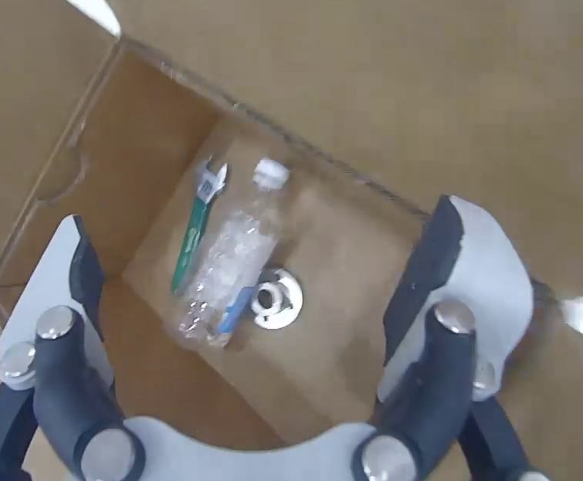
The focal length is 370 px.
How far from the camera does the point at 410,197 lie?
0.577 feet

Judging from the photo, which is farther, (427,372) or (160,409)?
(160,409)

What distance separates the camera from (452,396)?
73 mm

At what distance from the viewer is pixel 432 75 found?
0.339 feet

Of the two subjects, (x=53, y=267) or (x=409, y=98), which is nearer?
(x=53, y=267)

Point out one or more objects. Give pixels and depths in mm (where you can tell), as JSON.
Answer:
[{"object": "green-handled adjustable wrench", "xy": [198, 224], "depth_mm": 383}, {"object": "round silver metal fitting", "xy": [275, 296], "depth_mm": 348}, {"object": "white cap", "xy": [271, 174], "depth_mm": 333}, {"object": "blue label band", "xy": [238, 308]}]

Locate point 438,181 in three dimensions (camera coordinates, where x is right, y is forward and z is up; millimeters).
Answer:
(56, 149, 23)

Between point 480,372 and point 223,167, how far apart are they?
13.10 inches

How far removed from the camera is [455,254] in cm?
9.4

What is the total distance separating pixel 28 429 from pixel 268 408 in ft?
0.986

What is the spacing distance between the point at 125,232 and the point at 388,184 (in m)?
0.293

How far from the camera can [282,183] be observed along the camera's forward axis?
0.344 m

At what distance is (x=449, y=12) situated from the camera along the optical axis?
0.083 meters

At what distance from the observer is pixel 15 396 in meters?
0.079

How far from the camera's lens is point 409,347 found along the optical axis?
0.085 metres

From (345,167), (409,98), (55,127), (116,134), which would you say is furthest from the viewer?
(116,134)

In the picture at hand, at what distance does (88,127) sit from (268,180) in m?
0.155

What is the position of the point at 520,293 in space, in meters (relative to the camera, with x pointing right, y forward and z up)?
(0.053, 0.091, -0.012)
